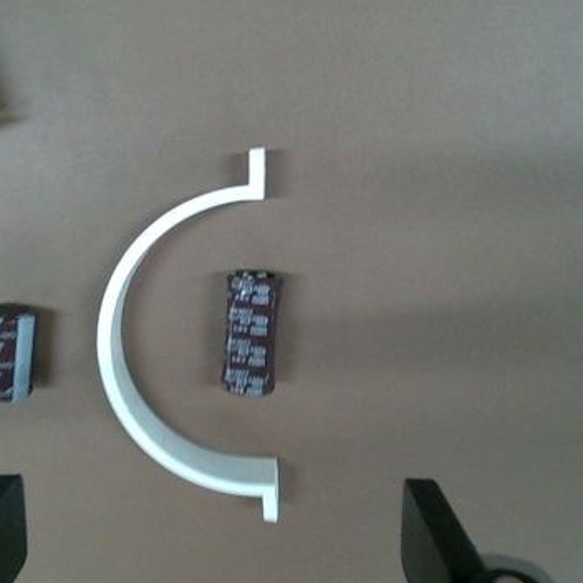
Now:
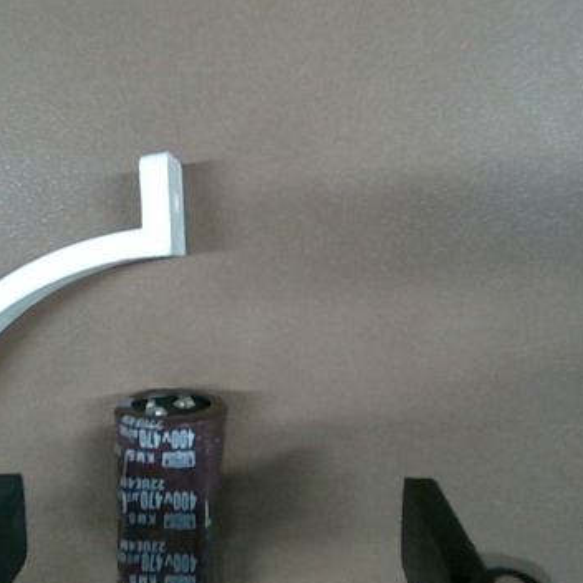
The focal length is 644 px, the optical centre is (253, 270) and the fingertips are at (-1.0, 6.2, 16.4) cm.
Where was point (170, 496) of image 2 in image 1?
[255, 318]
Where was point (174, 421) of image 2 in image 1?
[259, 281]
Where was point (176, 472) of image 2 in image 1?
[259, 306]
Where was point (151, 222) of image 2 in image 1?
[255, 183]
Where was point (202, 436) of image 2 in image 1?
[273, 289]
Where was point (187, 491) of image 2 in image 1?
[264, 316]
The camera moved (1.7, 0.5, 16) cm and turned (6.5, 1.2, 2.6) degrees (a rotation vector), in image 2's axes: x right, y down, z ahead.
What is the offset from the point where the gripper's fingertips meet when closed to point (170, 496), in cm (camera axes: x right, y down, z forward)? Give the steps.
Same point in image 1: (255, 318)
Lens distortion: small
Without the rotation = (255, 318) rotated by (-6.5, -1.2, -2.6) degrees = (245, 393)
Shift in y = 393 - 496 = -103 px
Pixels from centre = 393 - 270 = 123 px
Depth = (focal length · move down - pixels from centre · move ahead) / shift = (644 · 0.5 - 123 · 16) / (-103) = (322 - 1968) / (-103) = -1646 / (-103) = 16.0 cm
Right of the camera = (x - centre x) · depth / focal length = (170 - 253) · 16.0 / 644 = -2.1 cm
Down from the camera = (y - centre y) · depth / focal length = (496 - 270) · 16.0 / 644 = 5.6 cm
From the fingertips = (right, down, depth) - fingertips = (-2.1, 5.6, 16.0) - (-1.0, 6.2, 16.4) = (-1.1, -0.6, -0.4) cm
Between the fingers? yes
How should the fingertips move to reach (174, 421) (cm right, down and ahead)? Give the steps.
Same point in image 1: (259, 281)
Lens distortion: small
Without the rotation = (259, 281) rotated by (-6.5, -1.2, -2.6) degrees = (248, 355)
Shift in x = 248 - 174 = 74 px
Pixels from centre = 248 - 253 = -5 px
Depth = (focal length · move right - pixels from centre · move ahead) / shift = (644 · 1.7 - (-5) · 16) / 74 = (1094.8 - (-80)) / 74 = 1174.8 / 74 = 15.9 cm
Right of the camera = (x - centre x) · depth / focal length = (174 - 253) · 15.9 / 644 = -2.0 cm
Down from the camera = (y - centre y) · depth / focal length = (421 - 270) · 15.9 / 644 = 3.7 cm
From the fingertips = (right, down, depth) - fingertips = (-2.0, 3.7, 15.9) - (-1.0, 6.2, 16.4) = (-1.0, -2.5, -0.5) cm
Between the fingers? no
